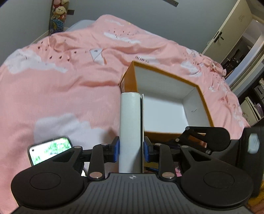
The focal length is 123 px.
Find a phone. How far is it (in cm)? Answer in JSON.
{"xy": [49, 150], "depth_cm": 13.8}
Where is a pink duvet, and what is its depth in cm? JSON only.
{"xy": [66, 85], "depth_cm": 25.1}
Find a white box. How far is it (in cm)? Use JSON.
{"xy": [130, 126], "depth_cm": 13.4}
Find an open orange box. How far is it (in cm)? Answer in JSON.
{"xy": [201, 97], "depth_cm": 42.8}
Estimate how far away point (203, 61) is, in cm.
105.4
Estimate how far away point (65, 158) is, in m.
0.08
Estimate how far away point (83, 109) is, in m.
0.22
